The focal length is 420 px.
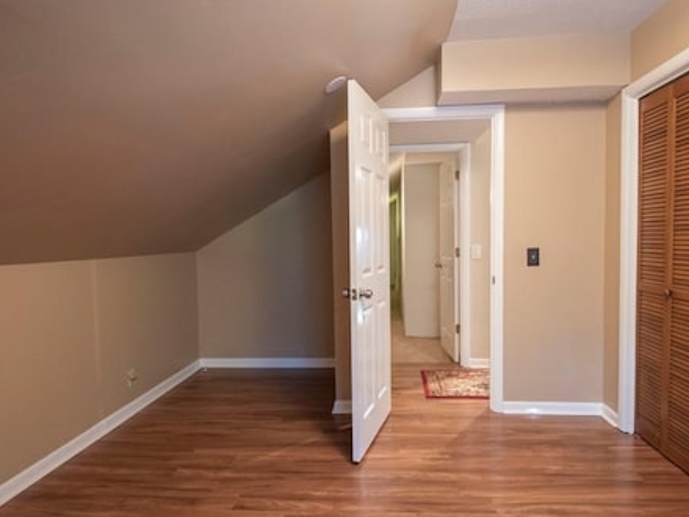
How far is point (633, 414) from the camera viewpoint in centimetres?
238

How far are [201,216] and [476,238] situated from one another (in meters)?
2.29

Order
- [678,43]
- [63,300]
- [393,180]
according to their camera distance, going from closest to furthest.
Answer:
1. [678,43]
2. [63,300]
3. [393,180]

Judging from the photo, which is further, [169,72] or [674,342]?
[674,342]

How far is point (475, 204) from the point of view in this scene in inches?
146

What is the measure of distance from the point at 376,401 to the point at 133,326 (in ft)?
5.68

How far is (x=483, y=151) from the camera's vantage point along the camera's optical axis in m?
3.59

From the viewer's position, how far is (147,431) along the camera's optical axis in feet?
8.55

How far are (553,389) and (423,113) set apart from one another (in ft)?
6.41

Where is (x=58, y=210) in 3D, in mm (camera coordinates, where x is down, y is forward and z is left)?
(-200, 1837, 1205)

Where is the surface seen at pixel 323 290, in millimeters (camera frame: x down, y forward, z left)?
(300, 3899, 186)

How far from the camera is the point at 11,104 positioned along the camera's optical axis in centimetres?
123

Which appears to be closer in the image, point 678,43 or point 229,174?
point 678,43

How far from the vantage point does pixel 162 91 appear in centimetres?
157

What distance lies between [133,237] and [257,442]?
1437 mm

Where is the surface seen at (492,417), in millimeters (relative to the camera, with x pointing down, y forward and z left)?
(1021, 2665, -953)

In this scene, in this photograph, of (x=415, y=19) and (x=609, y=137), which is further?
(x=609, y=137)

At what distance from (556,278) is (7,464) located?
10.0ft

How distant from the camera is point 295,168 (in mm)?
3255

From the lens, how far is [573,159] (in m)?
2.60

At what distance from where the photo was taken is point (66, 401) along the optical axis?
230 centimetres

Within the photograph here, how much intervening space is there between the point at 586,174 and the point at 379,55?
1.48 meters

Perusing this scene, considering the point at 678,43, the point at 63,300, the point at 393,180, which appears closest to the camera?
the point at 678,43
